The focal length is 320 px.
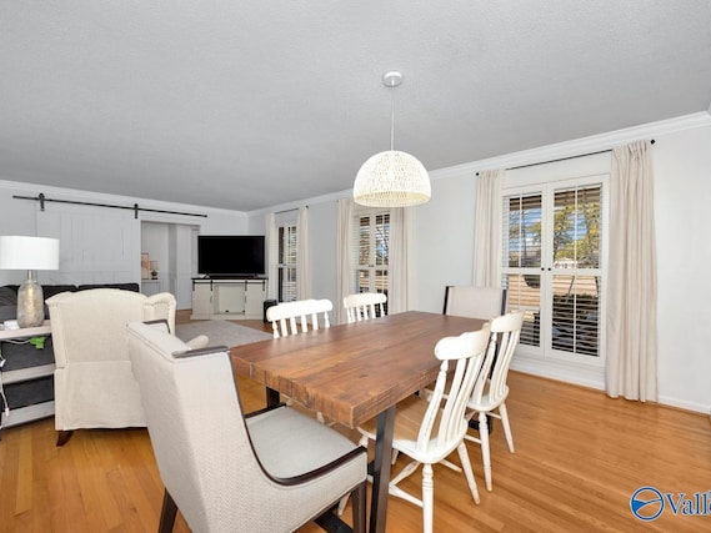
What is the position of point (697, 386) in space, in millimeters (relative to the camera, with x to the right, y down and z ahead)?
(2689, 941, 2437)

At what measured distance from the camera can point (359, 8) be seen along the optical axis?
143 centimetres

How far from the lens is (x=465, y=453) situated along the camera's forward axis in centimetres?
148

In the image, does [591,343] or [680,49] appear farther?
[591,343]

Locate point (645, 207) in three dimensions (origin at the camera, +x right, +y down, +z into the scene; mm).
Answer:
(2417, -491, 2593)

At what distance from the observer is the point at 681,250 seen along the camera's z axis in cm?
251

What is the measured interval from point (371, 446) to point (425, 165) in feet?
9.92

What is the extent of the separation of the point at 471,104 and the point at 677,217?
1953 millimetres

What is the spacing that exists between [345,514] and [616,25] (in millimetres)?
2698

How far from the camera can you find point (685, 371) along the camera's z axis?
2.49 m

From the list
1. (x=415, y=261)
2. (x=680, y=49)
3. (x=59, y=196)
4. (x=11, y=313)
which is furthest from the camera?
(x=59, y=196)

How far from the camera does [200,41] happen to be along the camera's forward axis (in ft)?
5.48

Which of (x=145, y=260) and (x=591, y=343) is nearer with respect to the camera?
(x=591, y=343)

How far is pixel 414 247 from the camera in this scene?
4.18 metres

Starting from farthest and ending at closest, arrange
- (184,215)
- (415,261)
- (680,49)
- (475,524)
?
(184,215)
(415,261)
(680,49)
(475,524)

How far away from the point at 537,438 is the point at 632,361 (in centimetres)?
127

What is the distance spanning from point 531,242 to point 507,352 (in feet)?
6.76

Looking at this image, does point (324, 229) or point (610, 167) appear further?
point (324, 229)

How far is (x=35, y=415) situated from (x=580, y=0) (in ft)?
13.1

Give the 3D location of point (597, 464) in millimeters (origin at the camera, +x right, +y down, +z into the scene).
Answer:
(1414, 1158, 1818)

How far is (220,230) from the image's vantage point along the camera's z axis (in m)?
7.04

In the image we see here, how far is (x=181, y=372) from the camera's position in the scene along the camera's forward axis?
74cm

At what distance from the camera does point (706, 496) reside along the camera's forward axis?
1.58 metres
